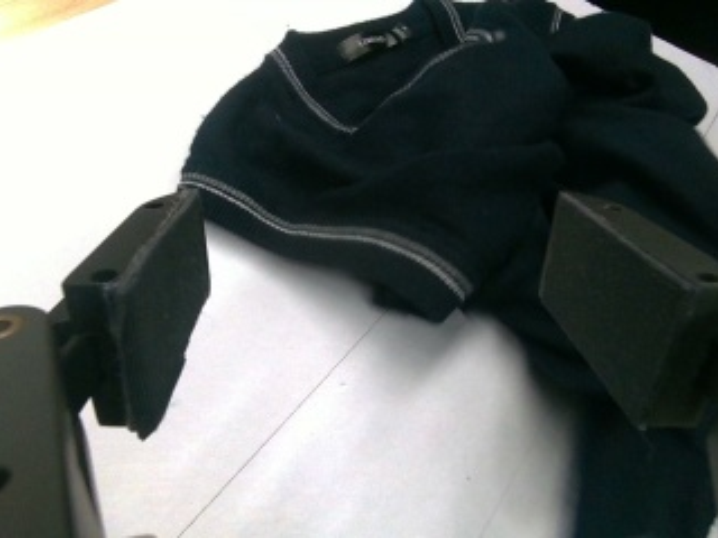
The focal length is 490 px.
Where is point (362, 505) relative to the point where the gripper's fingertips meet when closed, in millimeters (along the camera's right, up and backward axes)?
(0, -102, -93)

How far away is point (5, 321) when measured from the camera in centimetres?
7.1

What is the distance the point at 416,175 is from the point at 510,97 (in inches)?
3.30

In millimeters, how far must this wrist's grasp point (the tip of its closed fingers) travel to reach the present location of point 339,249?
138

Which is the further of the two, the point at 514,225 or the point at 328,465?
the point at 514,225

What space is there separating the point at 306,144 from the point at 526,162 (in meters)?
0.121

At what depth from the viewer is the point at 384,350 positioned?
9.49 inches

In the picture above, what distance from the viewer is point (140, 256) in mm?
80

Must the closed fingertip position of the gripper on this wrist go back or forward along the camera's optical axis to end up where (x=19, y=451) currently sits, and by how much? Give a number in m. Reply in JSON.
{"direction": "back", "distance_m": 0.057}

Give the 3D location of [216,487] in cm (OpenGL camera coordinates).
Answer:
(-5.8, -8.8, -19.4)

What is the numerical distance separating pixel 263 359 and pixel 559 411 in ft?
0.481

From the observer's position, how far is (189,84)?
318mm

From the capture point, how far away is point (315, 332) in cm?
23.9

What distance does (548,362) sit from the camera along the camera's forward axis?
0.240 m

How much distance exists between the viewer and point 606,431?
22.6cm

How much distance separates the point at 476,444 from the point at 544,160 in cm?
14.7

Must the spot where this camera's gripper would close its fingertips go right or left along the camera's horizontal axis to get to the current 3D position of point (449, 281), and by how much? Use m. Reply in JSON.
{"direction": "right", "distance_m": 0.042}

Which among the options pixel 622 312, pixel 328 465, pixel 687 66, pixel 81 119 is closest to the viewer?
pixel 622 312

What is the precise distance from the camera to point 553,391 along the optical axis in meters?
0.246

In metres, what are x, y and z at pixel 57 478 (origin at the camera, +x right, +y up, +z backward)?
(-0.031, -0.021, -0.049)

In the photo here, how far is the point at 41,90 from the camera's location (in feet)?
0.958

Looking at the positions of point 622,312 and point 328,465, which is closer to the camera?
point 622,312

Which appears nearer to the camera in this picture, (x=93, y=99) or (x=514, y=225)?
(x=514, y=225)

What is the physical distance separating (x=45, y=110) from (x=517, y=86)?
27.8 centimetres

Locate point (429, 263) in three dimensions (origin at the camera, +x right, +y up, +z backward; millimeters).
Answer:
(34, 3, -235)

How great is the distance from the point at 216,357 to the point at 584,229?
0.174 metres

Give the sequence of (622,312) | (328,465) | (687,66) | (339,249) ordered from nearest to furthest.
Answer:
(622,312), (328,465), (339,249), (687,66)
